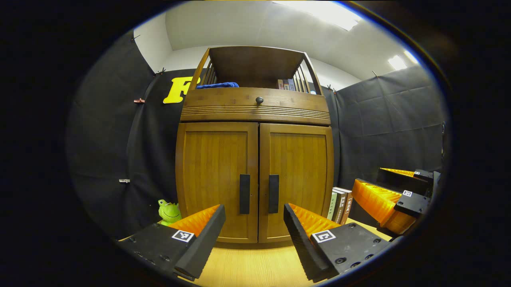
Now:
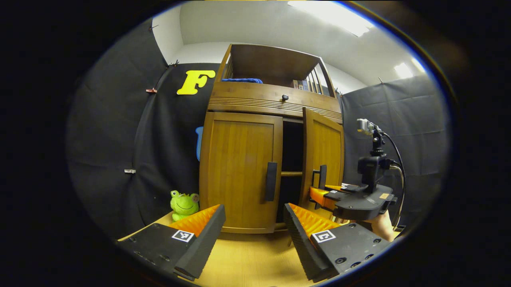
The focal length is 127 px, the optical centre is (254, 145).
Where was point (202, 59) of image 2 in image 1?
[187, 65]
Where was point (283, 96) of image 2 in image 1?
[257, 99]
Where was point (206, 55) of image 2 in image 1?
[192, 60]
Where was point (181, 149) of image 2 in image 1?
[170, 157]
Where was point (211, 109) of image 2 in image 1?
[183, 119]
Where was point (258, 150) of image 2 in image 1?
[230, 161]
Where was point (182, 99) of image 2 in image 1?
[168, 108]
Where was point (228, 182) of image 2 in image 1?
[204, 194]
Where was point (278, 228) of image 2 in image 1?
[260, 238]
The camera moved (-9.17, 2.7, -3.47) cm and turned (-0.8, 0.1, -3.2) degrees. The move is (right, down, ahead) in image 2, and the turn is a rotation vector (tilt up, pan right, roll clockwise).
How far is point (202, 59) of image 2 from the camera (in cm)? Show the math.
Same point in image 1: (187, 65)
Lens distortion: too large to triangulate
Depth by eye ~ 98.8 cm
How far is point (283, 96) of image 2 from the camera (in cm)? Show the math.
Same point in image 1: (257, 99)
Lens distortion: too large to triangulate
Depth by eye ~ 44.6 cm
